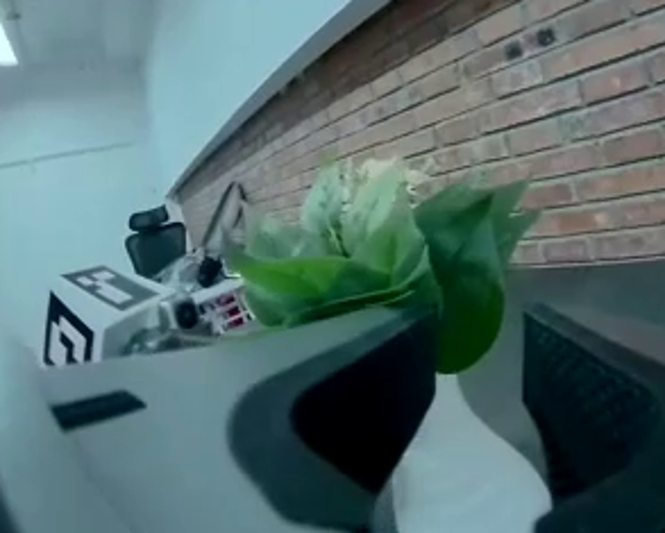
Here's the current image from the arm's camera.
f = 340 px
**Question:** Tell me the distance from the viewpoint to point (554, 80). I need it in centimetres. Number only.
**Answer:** 43.9

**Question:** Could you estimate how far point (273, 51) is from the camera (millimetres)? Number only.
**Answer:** 962

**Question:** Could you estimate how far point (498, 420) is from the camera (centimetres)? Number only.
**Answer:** 36.5

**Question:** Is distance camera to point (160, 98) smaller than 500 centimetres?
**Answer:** Yes

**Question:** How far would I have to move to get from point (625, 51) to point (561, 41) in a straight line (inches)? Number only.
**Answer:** 4.6

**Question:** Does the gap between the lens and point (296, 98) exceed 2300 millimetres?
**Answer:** No

